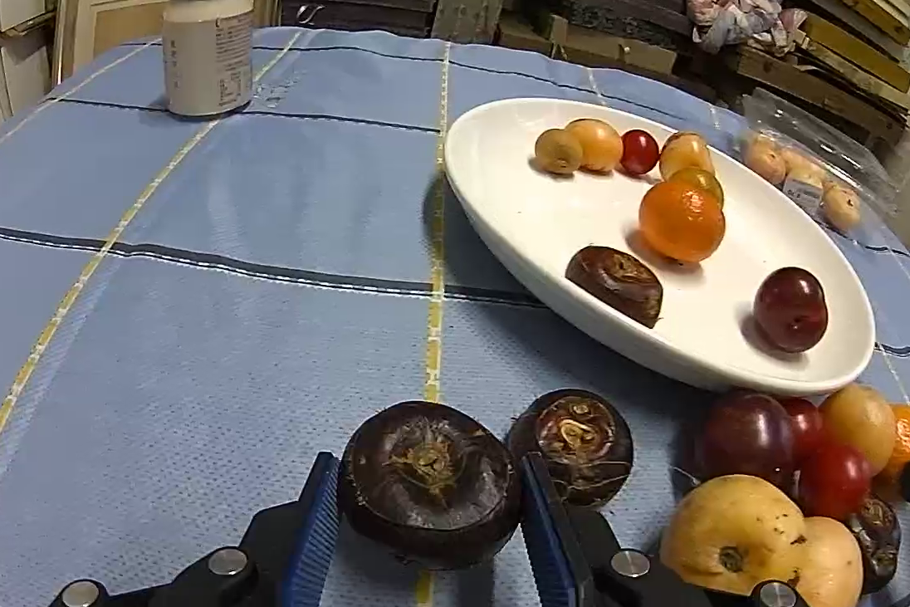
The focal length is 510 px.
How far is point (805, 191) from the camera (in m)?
0.36
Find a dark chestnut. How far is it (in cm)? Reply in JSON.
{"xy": [430, 484], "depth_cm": 11.0}
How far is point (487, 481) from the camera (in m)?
0.11
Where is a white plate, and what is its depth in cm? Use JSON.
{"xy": [532, 218], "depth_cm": 25.3}
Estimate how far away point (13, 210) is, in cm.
21.0
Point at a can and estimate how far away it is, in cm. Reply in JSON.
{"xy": [209, 23], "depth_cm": 26.0}
